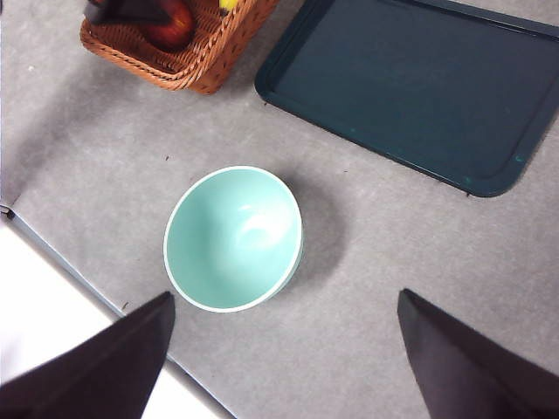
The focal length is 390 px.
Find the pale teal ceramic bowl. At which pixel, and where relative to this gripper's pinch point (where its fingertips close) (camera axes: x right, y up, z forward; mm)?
(234, 237), offset (-49, 2, 241)

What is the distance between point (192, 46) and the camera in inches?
17.98

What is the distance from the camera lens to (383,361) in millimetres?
301

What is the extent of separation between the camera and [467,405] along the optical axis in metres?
0.08

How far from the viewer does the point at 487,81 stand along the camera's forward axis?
34.2 cm

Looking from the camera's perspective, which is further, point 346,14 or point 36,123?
point 36,123

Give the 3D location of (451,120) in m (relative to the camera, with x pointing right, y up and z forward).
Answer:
(0.142, 0.077, 0.341)

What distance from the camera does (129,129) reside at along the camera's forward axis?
45.8cm

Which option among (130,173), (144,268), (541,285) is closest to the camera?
(541,285)

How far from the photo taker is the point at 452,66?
1.170ft

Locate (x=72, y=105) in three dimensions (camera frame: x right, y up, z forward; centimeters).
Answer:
(-27.0, 13.1, 50.1)

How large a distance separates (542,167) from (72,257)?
45.2 cm

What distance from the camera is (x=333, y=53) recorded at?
0.40 metres

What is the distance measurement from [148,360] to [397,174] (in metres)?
0.28

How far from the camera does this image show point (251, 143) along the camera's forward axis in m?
0.40

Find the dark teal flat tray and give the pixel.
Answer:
(418,88)

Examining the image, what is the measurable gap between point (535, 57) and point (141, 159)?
394 millimetres

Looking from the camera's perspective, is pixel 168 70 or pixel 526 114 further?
pixel 168 70

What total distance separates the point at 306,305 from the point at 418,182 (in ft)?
0.47
